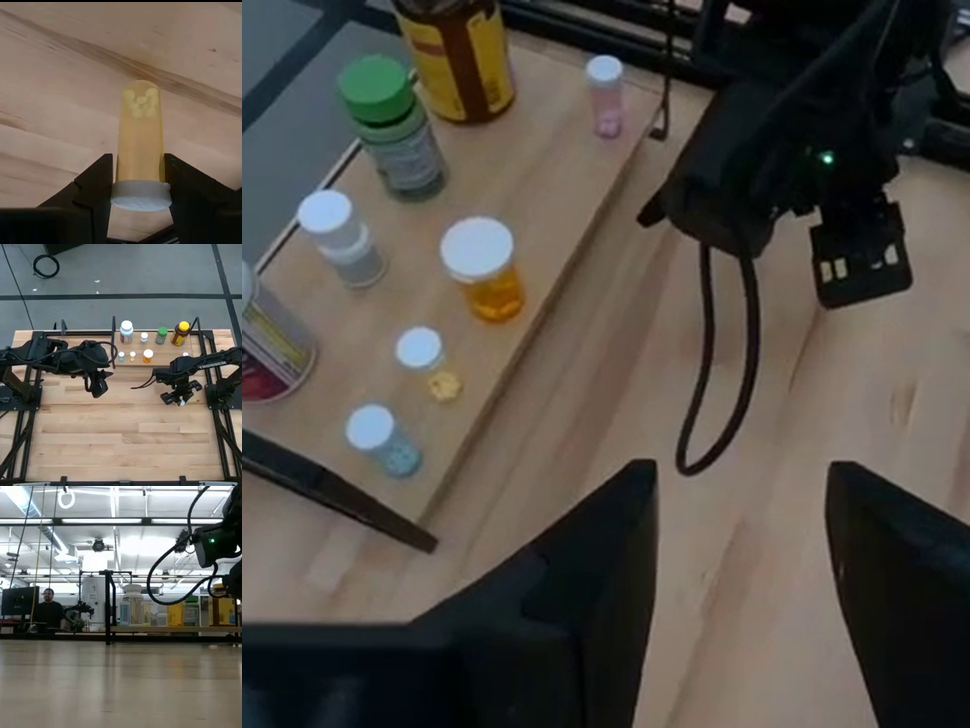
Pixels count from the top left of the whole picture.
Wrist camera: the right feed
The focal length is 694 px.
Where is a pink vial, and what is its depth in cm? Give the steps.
Position in the image: (608, 95)
Opposite edges: (606, 56), (606, 137)
Span in the image = 137 - 56 = 81 px
Real span ~ 6.4 cm
Depth = focal length * real span / span in the image = 694 * 6.4 / 81 = 54.8 cm
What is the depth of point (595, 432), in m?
0.502
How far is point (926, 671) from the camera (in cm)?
7.4
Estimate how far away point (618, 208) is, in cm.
58.7
